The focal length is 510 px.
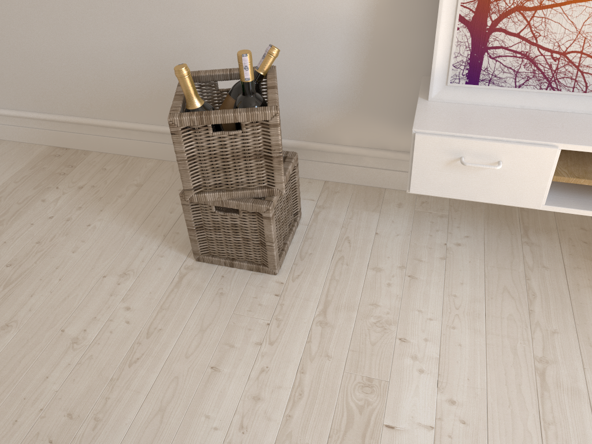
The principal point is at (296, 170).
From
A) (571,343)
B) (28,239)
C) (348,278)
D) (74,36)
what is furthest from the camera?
(74,36)

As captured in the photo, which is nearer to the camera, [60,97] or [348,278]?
[348,278]

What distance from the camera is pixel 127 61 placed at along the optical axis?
1.86 m

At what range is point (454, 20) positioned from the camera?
52.5 inches

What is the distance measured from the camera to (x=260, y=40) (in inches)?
65.4

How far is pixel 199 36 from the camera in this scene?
5.63 feet

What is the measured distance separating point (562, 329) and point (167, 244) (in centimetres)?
117

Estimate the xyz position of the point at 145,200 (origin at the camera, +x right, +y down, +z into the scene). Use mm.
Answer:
(-549, 110, 1860)

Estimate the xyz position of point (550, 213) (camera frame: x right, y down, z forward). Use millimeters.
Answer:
(843, 143, 1692)

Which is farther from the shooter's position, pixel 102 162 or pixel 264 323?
pixel 102 162

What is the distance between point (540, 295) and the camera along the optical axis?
1419 mm

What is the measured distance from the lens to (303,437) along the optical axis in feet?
3.72

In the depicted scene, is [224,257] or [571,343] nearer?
[571,343]

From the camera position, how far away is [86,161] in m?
2.10

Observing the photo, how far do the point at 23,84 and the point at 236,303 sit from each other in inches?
52.3

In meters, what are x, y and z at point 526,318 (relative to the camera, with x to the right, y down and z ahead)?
(0.62, 0.39, 1.36)

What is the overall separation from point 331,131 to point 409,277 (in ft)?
1.88

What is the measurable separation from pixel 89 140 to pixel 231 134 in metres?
1.08

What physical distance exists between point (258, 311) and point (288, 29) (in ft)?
2.83

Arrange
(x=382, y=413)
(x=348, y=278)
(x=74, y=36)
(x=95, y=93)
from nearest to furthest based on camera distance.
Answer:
(x=382, y=413) → (x=348, y=278) → (x=74, y=36) → (x=95, y=93)

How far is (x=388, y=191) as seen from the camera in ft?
6.02

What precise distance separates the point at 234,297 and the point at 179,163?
16.9 inches

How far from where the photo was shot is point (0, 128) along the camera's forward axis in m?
2.24
